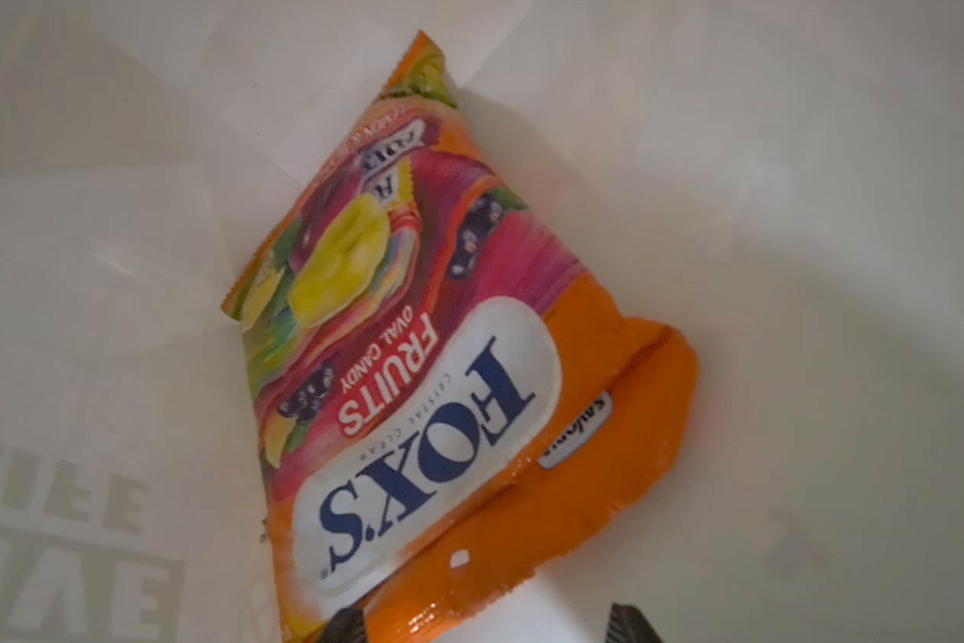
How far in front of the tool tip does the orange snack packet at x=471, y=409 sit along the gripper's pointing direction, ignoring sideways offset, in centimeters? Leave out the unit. 6.3
